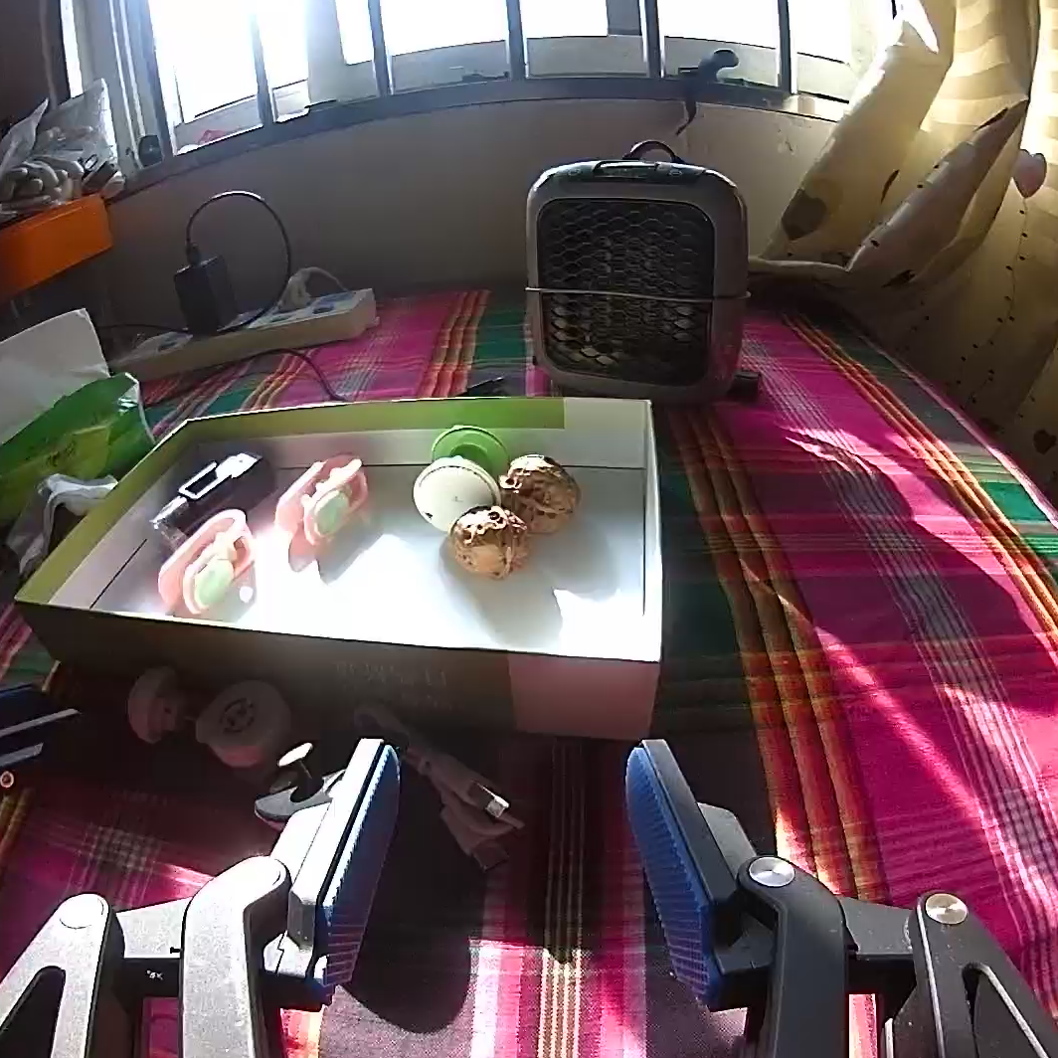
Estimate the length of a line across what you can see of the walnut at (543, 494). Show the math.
Real size ≈ 3.1 cm
Endpoints: (512, 461), (567, 520)
Size in pixels = √((567 − 512)² + (520 − 461)²) = 81 px
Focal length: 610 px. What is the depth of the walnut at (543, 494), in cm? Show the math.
Distance from the camera = focal length × real size ÷ size in pixels = 610 × 3.1 ÷ 81 = 23.3 cm
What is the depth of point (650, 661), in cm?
14.3
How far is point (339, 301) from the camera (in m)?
0.474
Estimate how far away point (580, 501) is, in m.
0.253
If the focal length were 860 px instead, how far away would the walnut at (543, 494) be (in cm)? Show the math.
Distance from the camera = focal length × real size ÷ size in pixels = 860 × 3.1 ÷ 81 = 32.9 cm
